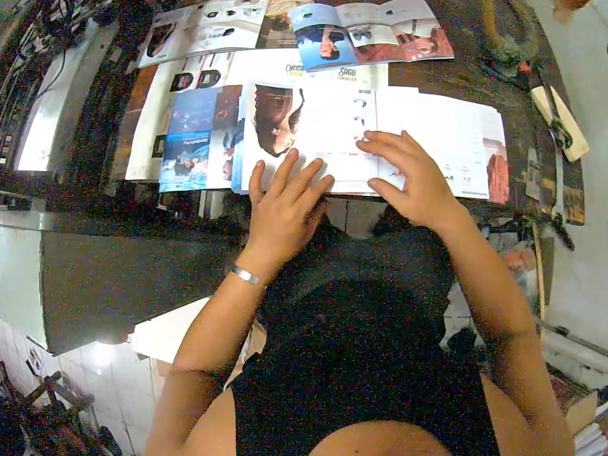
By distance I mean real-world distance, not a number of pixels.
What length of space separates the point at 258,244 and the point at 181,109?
30.5 cm

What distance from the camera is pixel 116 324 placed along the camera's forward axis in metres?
0.43

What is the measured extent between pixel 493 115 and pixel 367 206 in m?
0.31

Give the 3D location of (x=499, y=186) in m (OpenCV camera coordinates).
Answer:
(0.342, -0.079, 0.398)

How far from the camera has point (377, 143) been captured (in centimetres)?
35.6

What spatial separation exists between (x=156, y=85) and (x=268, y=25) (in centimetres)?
25.6

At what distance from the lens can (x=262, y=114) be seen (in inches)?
16.15

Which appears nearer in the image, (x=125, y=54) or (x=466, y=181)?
(x=466, y=181)

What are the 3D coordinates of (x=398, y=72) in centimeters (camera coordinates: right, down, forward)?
(16.7, -28.4, 42.7)

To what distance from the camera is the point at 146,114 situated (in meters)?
0.46

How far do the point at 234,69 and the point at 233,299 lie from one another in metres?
0.41

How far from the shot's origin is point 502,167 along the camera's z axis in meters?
0.40

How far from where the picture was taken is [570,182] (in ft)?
1.24

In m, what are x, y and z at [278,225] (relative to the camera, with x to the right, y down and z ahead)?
(-0.036, -0.004, 0.384)

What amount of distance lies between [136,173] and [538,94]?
0.84 meters

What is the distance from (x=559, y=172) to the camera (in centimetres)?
38.0

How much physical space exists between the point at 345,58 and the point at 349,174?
22.7 cm

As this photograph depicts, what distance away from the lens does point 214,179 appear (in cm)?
43.4

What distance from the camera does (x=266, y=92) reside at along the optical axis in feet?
1.34

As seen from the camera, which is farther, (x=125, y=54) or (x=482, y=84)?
(x=125, y=54)
